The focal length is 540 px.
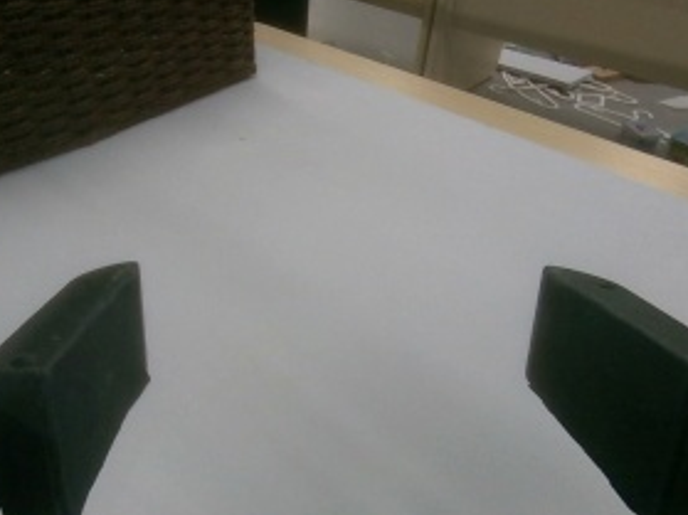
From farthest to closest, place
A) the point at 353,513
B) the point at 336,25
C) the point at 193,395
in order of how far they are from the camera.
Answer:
the point at 336,25 → the point at 193,395 → the point at 353,513

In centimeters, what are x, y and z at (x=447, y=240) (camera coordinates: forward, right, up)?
(33.6, 6.2, 1.1)

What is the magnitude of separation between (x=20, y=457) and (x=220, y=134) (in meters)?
0.384

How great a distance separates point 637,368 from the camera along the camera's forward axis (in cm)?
8.2

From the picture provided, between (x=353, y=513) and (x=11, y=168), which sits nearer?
(x=353, y=513)

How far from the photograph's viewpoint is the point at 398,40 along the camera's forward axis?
6.949ft

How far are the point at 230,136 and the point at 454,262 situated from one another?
204 mm

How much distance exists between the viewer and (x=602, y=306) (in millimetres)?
89

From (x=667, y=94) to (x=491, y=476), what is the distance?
8.126 feet

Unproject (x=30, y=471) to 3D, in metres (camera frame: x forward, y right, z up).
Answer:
(0.059, -0.036, -0.025)

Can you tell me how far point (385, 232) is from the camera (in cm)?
33.6

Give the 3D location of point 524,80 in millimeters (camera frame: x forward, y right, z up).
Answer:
(2285, 732, 731)

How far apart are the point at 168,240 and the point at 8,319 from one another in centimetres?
9.6

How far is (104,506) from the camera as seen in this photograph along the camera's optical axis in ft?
0.633

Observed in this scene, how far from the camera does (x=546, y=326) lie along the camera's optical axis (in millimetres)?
101

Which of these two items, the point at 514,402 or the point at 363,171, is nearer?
the point at 514,402

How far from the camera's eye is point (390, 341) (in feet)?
0.883

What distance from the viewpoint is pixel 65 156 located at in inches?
14.74

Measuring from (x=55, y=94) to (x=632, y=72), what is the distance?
1.556 m

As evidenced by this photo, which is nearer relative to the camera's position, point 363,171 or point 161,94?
point 363,171

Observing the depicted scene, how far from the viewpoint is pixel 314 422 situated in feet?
0.756

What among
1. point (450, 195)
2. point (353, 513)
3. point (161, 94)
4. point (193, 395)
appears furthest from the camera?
point (161, 94)

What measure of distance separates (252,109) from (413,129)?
136 mm
